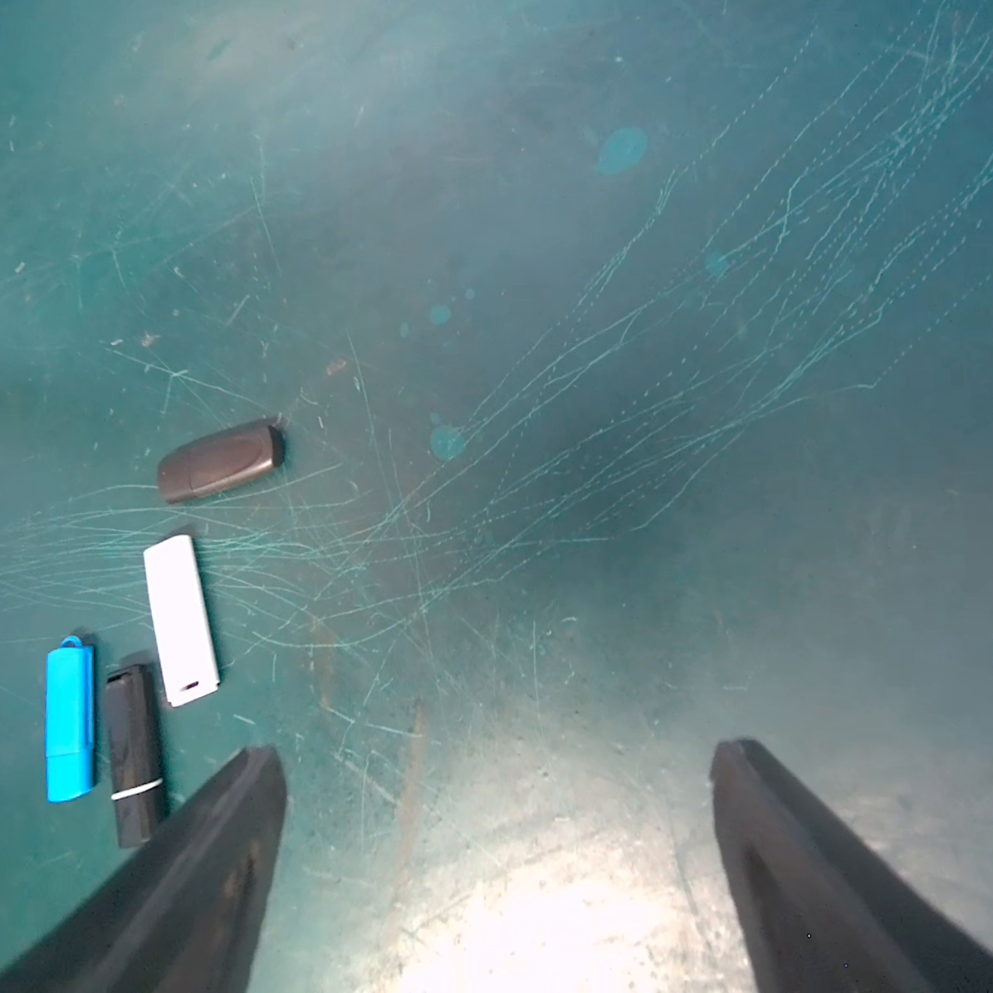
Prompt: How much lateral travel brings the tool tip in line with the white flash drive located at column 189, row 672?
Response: The left/right gap between the gripper fingers and the white flash drive located at column 189, row 672 measures 0.114 m to the left.

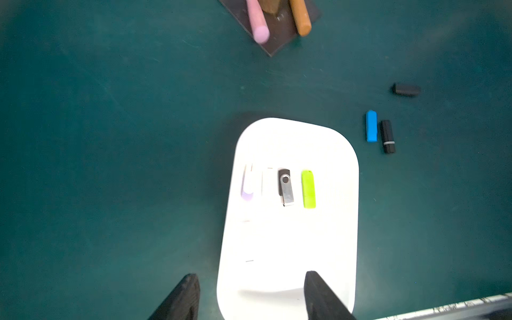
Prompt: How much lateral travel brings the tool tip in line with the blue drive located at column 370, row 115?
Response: The left/right gap between the gripper fingers and the blue drive located at column 370, row 115 measures 0.207 m to the right.

